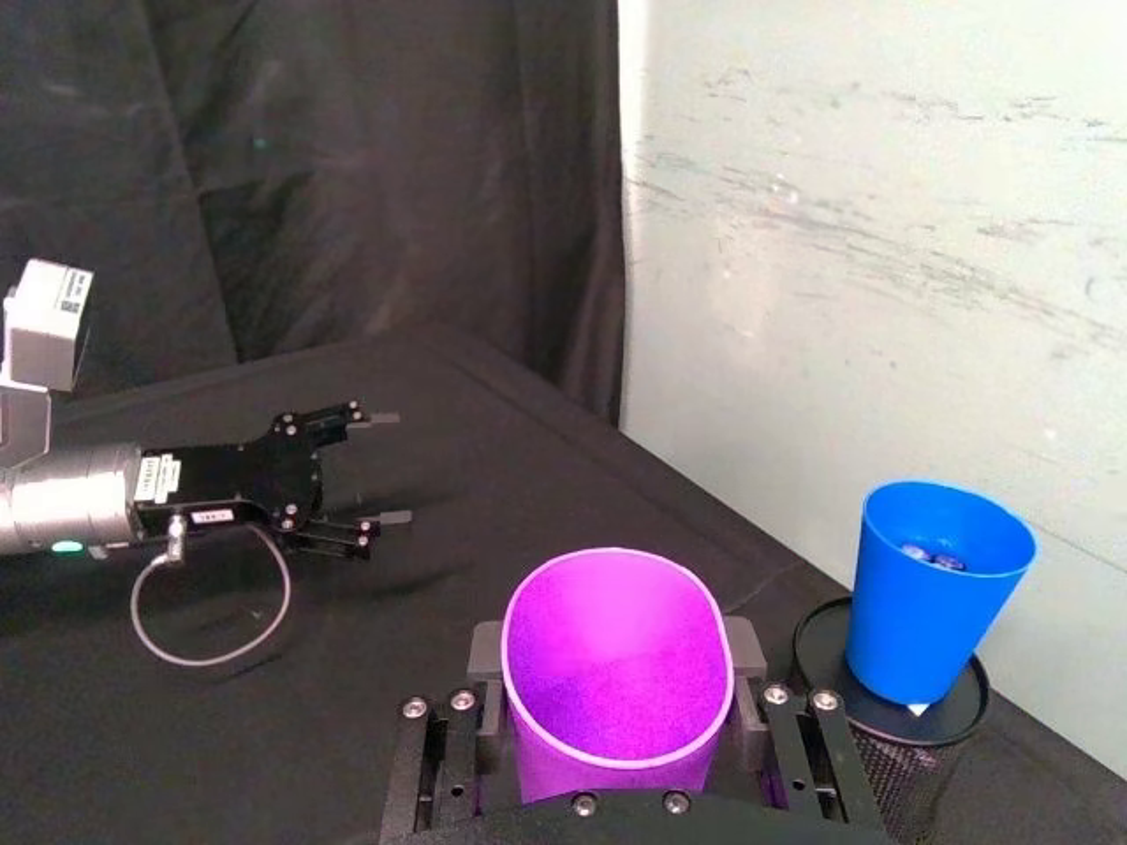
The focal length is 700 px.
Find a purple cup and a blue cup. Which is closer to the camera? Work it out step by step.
Purple cup: pixel (617, 659), depth ≈ 17.2 cm
Blue cup: pixel (960, 546), depth ≈ 30.1 cm
Depths: 17.2 < 30.1
Closer: purple cup
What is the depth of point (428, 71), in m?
0.771
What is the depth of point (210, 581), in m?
0.489
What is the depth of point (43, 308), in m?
0.279
